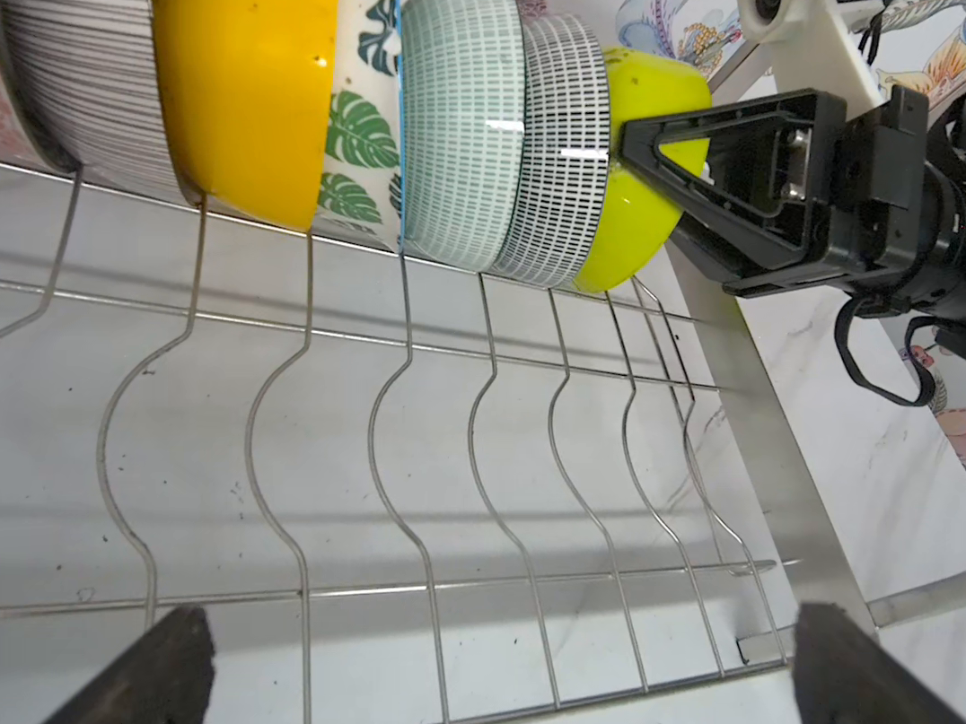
Along the gripper's pointing direction, the dish rack located at (48, 406) lies ahead of the fingertips by ninety-six millimetres.
With respect to the fingers, the dish rack located at (48, 406) is located on the left.
